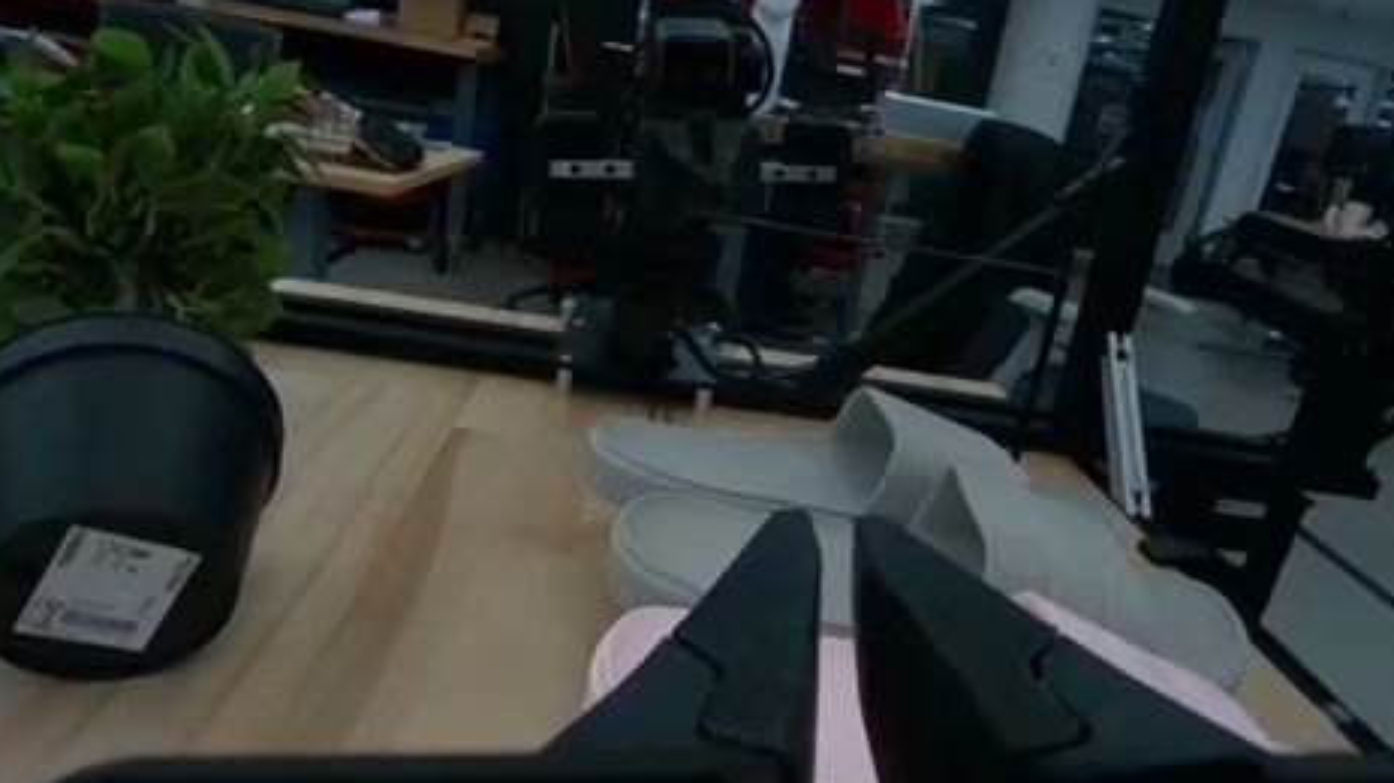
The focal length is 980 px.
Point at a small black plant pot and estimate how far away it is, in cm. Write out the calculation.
Pixel: (115, 447)
Edge pixels: (114, 314), (114, 676)
Size in pixels = 676 - 314 = 362 px
Real size ≈ 13.8 cm
Distance = focal length * real size / size in pixels = 980 * 13.8 / 362 = 37.4 cm
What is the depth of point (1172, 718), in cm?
6.3
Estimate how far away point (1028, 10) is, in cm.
504.7
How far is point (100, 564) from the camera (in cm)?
33.4
